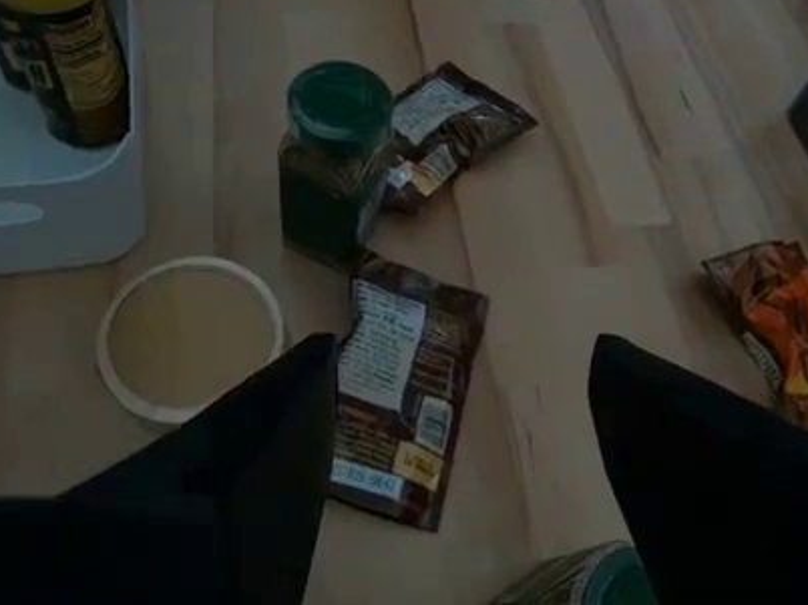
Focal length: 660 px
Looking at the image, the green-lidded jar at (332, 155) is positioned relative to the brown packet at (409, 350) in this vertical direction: up.
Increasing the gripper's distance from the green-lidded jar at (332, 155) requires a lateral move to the right.
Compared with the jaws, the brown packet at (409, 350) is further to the left in the image.
